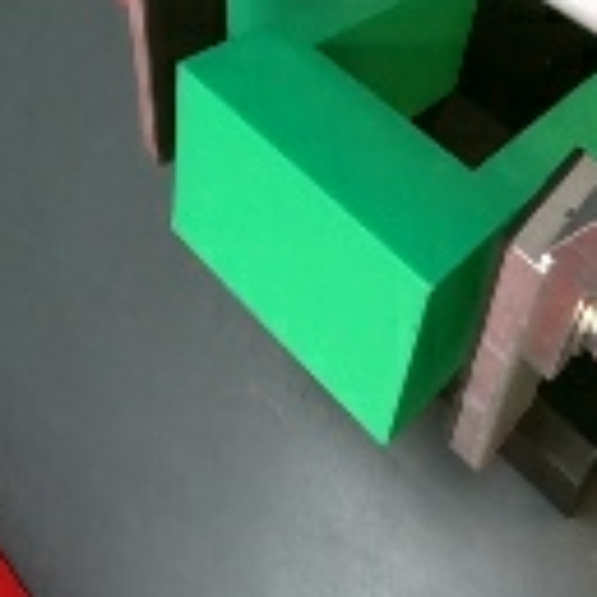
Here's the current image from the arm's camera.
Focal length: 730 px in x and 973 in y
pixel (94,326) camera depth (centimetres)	24.8
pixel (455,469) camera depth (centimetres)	20.1
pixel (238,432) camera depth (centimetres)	22.3
